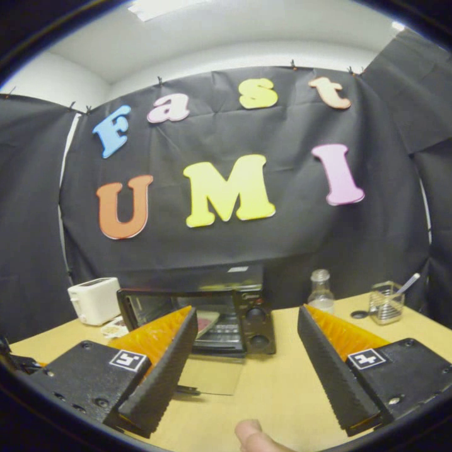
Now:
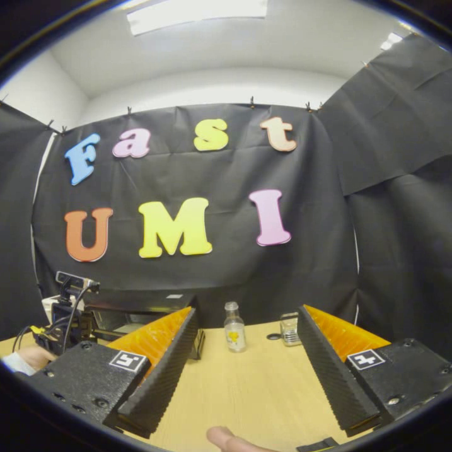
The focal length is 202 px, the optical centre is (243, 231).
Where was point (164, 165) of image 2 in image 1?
[209, 125]
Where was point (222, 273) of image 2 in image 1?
[289, 240]
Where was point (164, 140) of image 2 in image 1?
[205, 101]
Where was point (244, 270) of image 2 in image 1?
[315, 236]
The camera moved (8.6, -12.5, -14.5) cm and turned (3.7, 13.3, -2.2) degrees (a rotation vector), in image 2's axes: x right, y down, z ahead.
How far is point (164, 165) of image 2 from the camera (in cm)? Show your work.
Match in image 1: (209, 125)
Lens distortion: too large to triangulate
Estimated depth ≈ 92.3 cm
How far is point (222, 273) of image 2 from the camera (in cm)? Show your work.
Match in image 1: (289, 240)
Lens distortion: too large to triangulate
Estimated depth ≈ 88.2 cm
